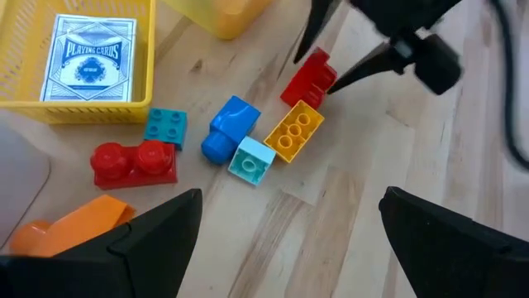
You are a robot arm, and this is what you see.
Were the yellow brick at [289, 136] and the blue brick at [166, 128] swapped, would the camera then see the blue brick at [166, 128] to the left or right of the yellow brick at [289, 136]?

Right.

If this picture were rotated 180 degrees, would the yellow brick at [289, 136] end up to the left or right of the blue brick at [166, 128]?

Left.

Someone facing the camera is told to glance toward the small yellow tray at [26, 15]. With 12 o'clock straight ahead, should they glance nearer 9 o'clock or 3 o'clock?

3 o'clock.

